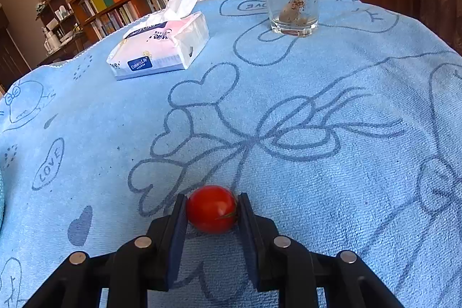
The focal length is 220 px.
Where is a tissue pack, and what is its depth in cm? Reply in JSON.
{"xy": [163, 47], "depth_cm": 23.2}
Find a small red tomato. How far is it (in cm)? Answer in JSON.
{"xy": [211, 207], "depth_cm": 10.6}
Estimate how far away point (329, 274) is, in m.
0.059
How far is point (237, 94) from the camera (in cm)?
19.2
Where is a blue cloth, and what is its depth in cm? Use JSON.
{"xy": [358, 134], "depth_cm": 12.9}
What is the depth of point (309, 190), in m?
0.119
